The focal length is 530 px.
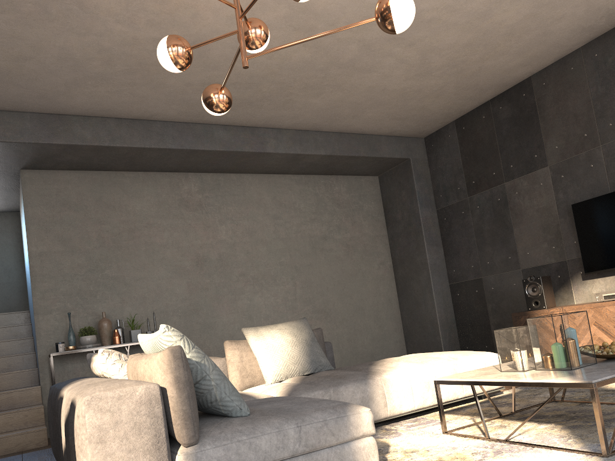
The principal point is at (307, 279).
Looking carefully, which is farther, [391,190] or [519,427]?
[391,190]

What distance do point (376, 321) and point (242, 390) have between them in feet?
12.9

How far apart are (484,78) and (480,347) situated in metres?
3.19

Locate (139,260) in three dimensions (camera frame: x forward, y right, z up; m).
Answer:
(5.93, -1.88, 0.21)

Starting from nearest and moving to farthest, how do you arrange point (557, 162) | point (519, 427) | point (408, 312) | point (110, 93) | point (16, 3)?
point (519, 427) → point (16, 3) → point (110, 93) → point (557, 162) → point (408, 312)

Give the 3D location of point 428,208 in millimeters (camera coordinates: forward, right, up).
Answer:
(7108, 1622, 945)

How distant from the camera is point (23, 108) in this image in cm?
486

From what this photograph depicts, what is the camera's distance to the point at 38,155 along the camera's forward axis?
5.20 metres

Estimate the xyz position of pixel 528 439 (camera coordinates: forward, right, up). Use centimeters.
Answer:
(251, 105, -76)

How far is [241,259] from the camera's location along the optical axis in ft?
21.4

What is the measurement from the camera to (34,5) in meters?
3.50

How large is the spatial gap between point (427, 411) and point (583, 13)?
371 cm

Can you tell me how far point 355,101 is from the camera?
5.74 meters

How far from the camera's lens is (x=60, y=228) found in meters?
5.60

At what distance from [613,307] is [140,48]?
4.51 m

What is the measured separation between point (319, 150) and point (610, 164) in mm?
3098

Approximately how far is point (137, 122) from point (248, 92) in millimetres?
1197

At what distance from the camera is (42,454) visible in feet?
14.1

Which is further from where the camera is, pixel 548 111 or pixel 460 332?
pixel 460 332

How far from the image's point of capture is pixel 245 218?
6632 millimetres

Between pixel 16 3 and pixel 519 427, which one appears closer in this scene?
pixel 519 427

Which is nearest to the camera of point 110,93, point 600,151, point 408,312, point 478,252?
point 110,93

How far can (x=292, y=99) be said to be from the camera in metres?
5.48
